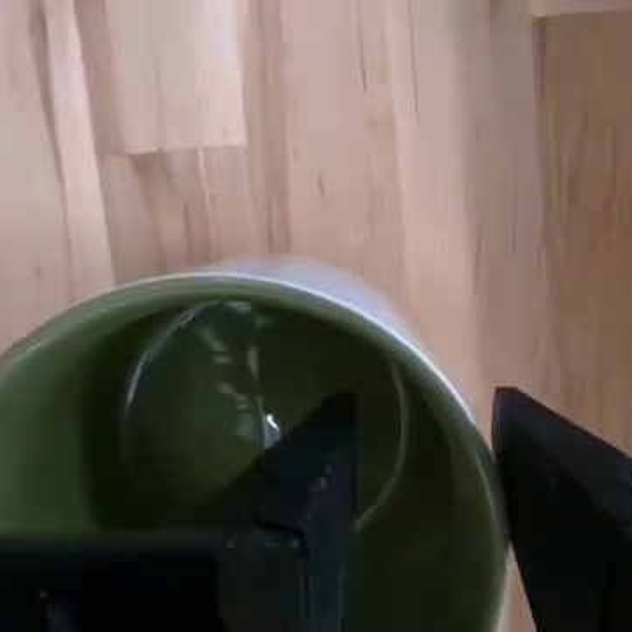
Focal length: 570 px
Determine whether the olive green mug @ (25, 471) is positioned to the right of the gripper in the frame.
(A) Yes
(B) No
(B)
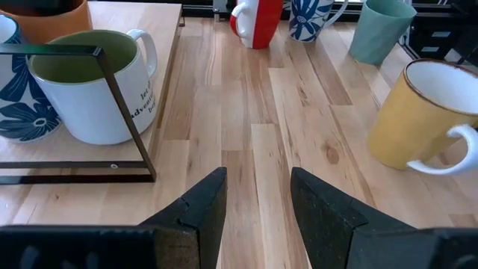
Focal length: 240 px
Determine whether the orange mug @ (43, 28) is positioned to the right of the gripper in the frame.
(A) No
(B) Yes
(A)
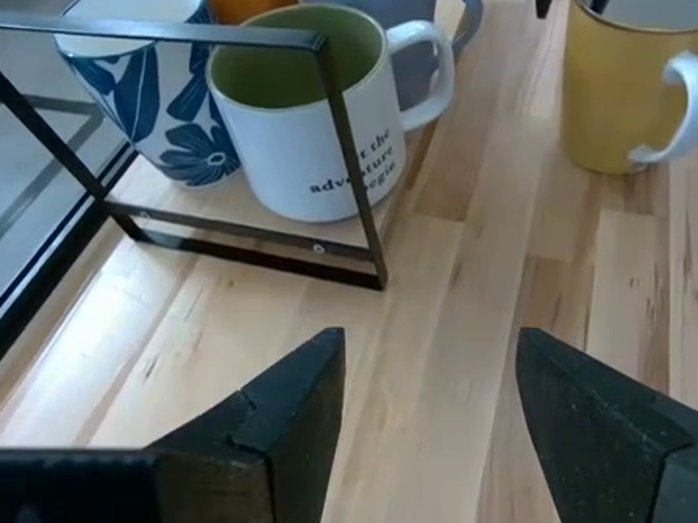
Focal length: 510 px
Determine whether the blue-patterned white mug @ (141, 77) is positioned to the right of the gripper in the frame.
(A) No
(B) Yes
(A)
